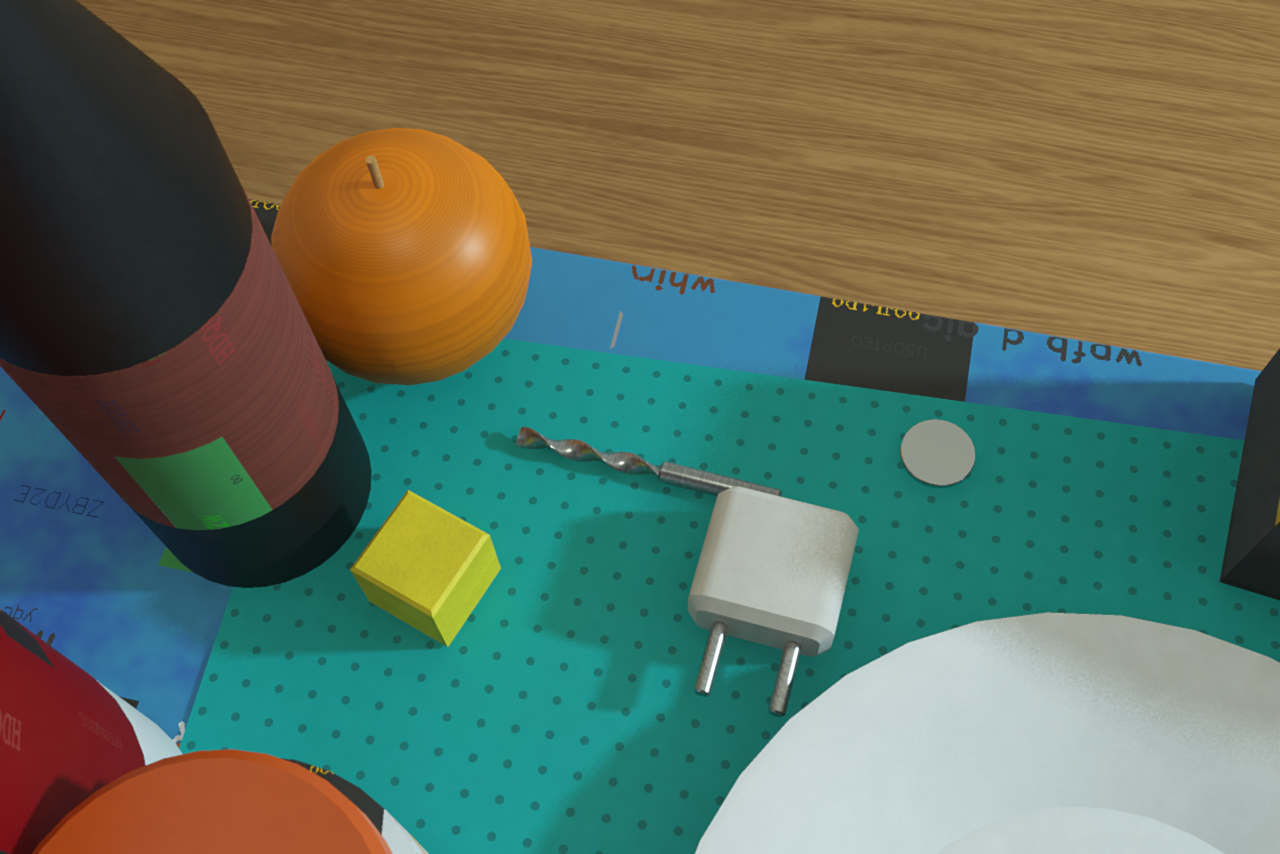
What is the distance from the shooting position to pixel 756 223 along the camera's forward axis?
1524 millimetres

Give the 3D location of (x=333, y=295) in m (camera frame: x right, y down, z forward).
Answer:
(-0.077, -0.033, 0.335)

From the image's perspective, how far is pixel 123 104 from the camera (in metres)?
0.226

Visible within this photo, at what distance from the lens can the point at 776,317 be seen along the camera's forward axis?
39.1cm

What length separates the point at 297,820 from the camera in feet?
0.759

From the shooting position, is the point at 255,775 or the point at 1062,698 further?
the point at 1062,698

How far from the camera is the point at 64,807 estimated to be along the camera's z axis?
25.0 cm

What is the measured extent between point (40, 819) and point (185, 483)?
0.082 metres

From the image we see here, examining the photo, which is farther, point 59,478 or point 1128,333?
point 1128,333

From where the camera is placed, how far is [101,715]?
27.9 centimetres

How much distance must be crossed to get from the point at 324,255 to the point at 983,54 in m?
1.450

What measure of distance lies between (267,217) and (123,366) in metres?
0.170

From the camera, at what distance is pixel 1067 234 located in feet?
4.934

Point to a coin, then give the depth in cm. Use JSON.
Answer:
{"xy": [937, 453], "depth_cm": 36.6}

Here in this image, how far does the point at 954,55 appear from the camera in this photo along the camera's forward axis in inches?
64.20

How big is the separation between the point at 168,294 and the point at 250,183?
55.30 inches

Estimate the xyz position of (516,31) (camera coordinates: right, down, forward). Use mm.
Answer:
(-155, -498, 1671)

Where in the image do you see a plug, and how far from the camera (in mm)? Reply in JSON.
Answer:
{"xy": [770, 581], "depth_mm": 332}

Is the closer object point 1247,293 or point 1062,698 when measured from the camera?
point 1062,698
